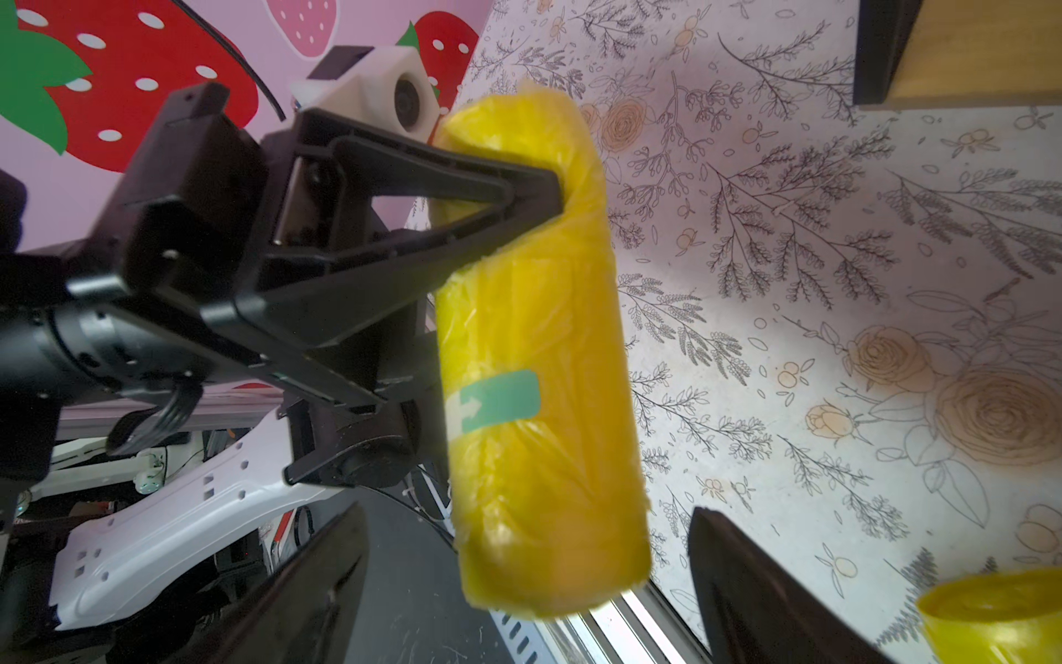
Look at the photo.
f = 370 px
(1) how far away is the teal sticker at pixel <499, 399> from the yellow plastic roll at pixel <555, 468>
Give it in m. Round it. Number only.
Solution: 0.02
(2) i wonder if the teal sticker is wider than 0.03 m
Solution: no
